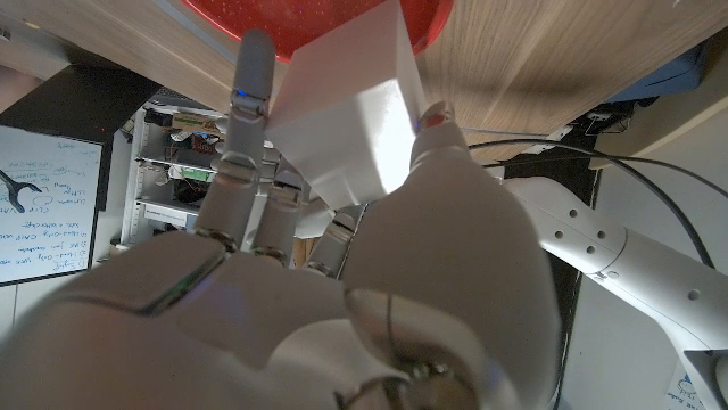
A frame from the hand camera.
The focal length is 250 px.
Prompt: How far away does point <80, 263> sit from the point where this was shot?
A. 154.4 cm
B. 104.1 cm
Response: A

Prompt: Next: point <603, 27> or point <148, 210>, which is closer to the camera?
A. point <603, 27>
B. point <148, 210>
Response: A

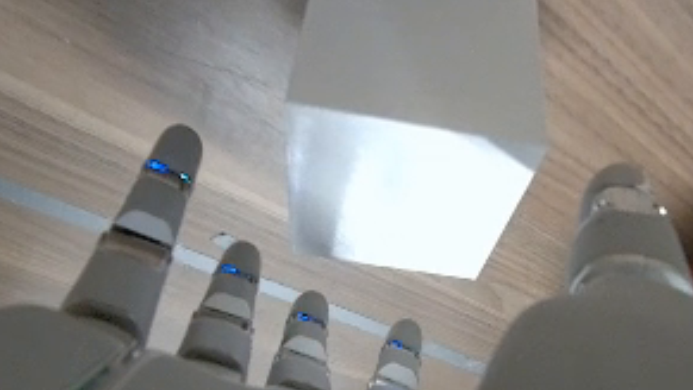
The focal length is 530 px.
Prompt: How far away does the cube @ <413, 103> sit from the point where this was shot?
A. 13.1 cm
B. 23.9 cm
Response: A

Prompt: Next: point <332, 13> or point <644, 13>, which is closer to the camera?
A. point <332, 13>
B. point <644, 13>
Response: A

